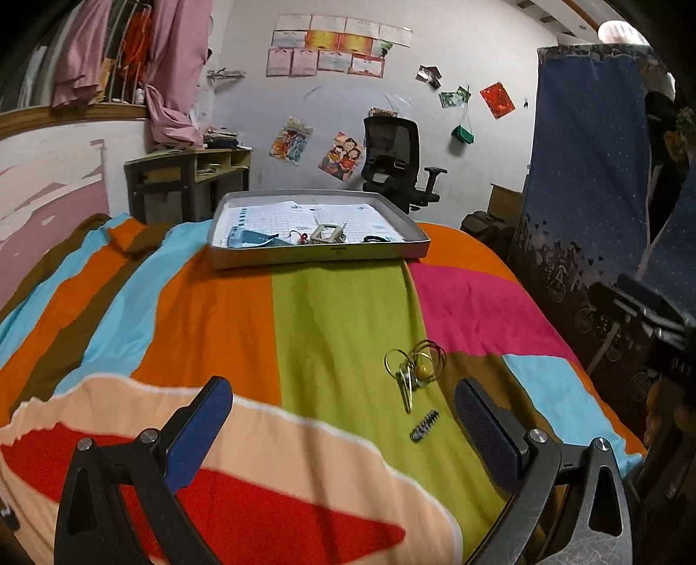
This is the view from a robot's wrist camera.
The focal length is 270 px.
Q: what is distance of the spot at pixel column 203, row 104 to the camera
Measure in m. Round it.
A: 1.41
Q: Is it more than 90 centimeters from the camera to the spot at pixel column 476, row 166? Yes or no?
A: yes
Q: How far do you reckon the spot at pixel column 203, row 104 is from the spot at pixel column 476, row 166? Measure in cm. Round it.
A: 240
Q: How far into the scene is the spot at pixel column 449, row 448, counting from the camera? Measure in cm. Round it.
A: 24
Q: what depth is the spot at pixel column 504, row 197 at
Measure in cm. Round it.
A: 142
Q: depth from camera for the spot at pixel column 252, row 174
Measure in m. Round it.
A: 1.97
